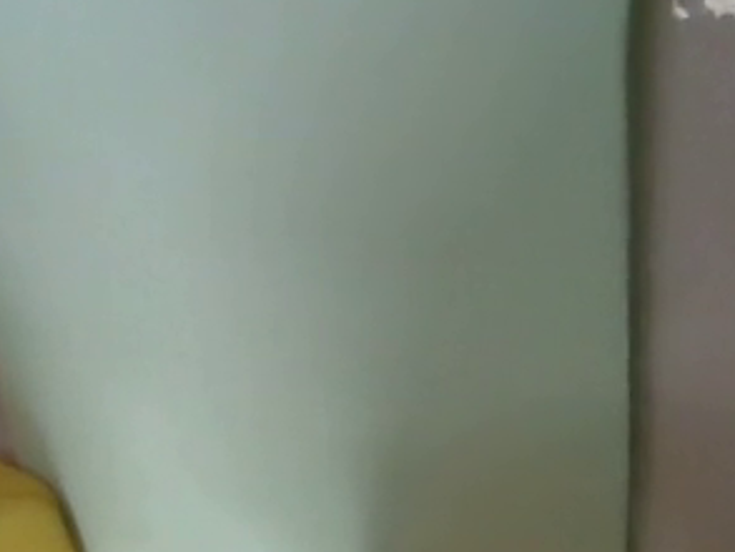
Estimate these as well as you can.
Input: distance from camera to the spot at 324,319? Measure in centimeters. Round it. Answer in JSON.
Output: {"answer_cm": 9}
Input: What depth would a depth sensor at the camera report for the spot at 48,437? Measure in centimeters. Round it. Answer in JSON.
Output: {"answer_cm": 13}
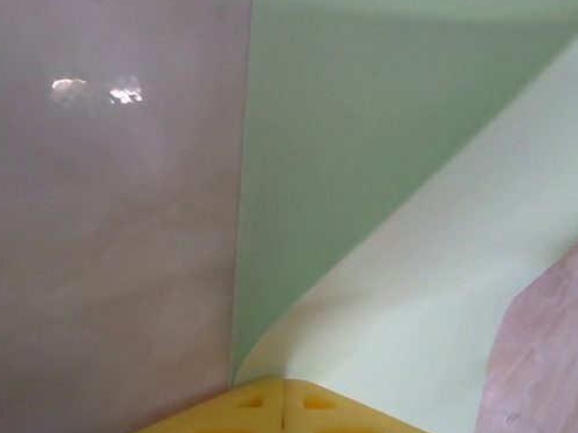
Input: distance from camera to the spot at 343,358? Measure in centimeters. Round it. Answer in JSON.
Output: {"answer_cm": 10}
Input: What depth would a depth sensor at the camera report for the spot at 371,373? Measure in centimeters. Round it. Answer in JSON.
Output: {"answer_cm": 11}
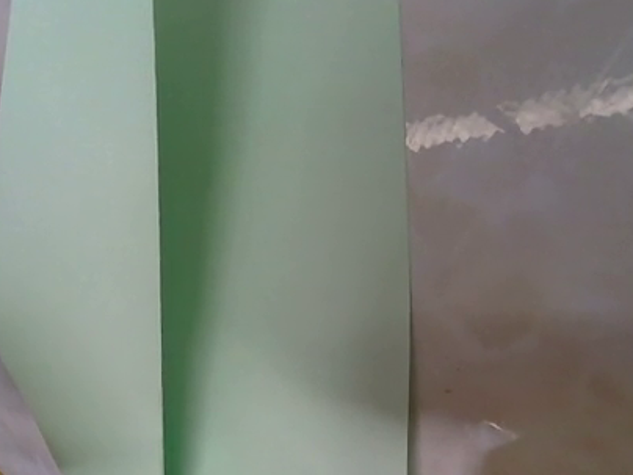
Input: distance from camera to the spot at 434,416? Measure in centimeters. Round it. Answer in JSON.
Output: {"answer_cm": 9}
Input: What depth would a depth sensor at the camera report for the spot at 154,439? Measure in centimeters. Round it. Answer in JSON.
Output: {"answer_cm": 15}
